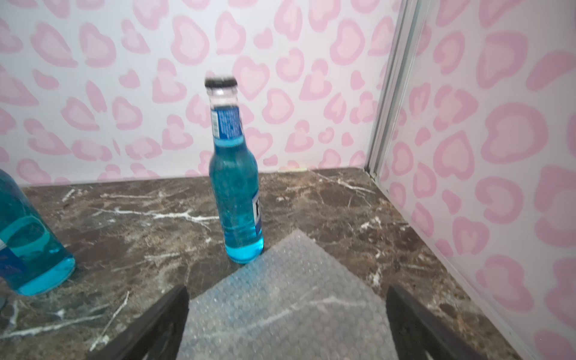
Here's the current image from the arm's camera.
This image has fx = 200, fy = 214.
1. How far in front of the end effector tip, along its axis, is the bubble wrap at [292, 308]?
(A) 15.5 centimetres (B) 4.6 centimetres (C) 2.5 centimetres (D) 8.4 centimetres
(D)
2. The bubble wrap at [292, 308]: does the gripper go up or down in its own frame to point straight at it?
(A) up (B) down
(B)
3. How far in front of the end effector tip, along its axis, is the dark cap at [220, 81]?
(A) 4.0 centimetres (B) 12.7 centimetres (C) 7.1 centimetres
(B)
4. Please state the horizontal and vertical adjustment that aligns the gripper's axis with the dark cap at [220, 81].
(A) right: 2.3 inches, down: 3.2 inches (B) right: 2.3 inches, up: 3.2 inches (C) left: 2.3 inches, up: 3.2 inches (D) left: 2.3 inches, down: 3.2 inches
(C)
